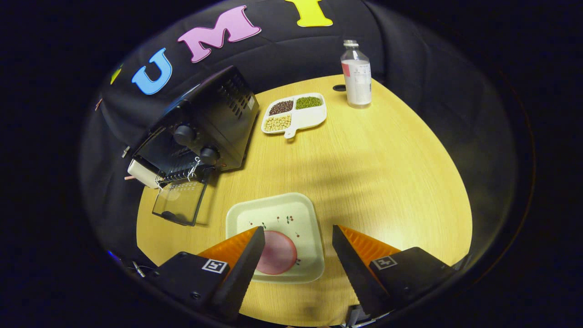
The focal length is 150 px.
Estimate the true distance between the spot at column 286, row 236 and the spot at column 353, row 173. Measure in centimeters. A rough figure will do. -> About 15 centimeters.
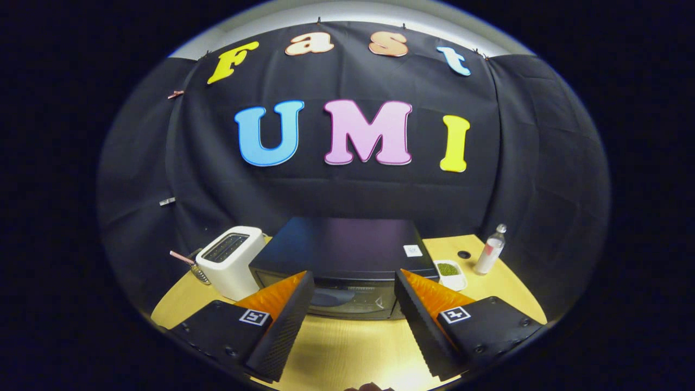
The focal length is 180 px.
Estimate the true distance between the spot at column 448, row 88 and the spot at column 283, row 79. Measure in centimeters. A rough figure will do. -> About 83 centimeters.
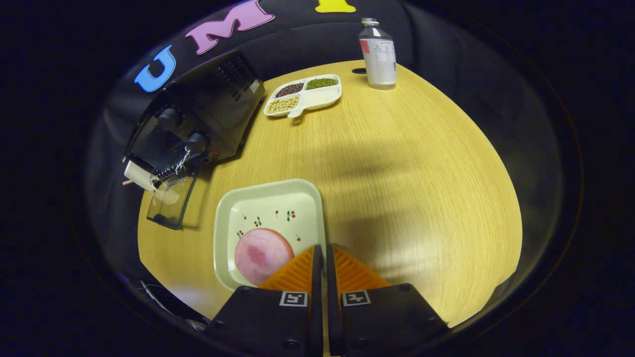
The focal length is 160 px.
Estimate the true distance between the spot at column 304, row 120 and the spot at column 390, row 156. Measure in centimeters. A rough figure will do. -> About 16 centimeters.
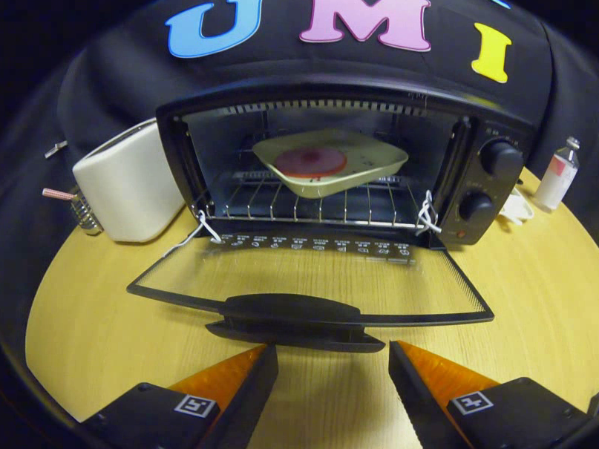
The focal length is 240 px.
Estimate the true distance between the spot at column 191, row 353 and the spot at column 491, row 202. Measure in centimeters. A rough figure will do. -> About 33 centimeters.
